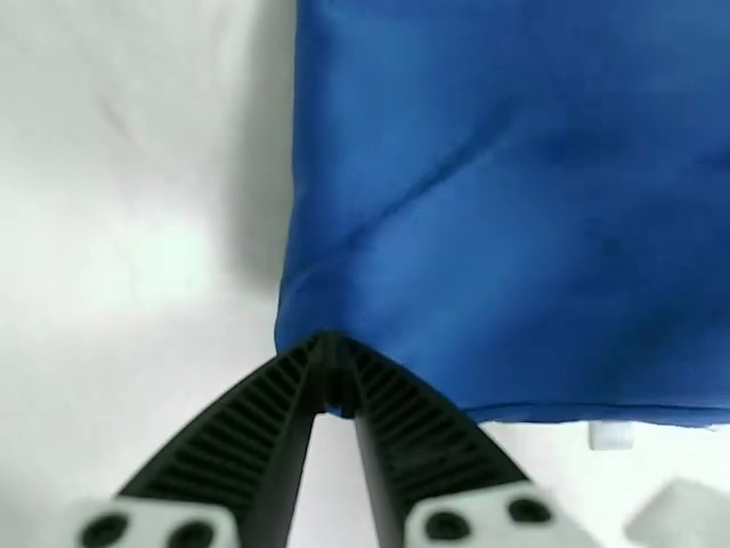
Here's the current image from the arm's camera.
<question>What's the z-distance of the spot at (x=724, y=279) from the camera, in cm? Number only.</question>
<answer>17.2</answer>
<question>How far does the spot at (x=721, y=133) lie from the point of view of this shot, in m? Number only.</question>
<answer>0.166</answer>
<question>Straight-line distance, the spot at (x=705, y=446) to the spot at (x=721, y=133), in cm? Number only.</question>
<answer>12.0</answer>
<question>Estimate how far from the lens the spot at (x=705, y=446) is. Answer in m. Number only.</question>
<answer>0.202</answer>
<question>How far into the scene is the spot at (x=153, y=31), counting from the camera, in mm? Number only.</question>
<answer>145</answer>
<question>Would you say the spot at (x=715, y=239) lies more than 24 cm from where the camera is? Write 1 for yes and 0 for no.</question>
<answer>0</answer>
